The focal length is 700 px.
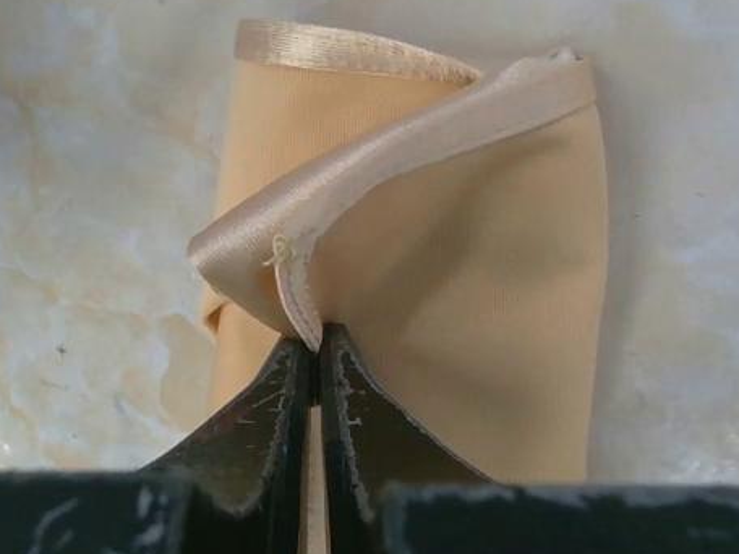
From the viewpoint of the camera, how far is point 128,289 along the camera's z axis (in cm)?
18.3

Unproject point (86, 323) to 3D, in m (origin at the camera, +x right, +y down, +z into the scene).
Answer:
(-0.077, 0.012, 0.188)

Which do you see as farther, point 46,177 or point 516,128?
point 46,177

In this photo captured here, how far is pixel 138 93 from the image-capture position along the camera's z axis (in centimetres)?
17.5

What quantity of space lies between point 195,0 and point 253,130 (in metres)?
0.043

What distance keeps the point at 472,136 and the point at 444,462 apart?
0.071 metres

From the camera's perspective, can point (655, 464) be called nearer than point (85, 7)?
Yes

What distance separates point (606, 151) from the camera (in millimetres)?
149

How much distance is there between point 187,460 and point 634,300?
10.6 centimetres

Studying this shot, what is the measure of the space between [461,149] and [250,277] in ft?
0.153

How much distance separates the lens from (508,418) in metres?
0.153

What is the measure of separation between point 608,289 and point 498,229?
0.094ft

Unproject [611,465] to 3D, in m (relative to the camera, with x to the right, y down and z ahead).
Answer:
(0.053, 0.041, 0.157)

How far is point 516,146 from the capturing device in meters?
0.141

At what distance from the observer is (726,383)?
0.489 feet

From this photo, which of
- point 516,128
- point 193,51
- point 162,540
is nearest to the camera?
point 162,540

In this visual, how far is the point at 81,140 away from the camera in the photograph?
0.181 metres

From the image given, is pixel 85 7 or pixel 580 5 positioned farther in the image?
pixel 85 7

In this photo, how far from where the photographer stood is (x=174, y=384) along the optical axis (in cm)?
18.3

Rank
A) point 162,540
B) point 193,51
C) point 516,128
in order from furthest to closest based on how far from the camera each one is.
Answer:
point 193,51 > point 516,128 > point 162,540

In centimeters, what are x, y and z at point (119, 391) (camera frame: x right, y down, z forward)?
(-6.8, 3.1, 18.7)

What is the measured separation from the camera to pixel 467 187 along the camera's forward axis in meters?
0.141
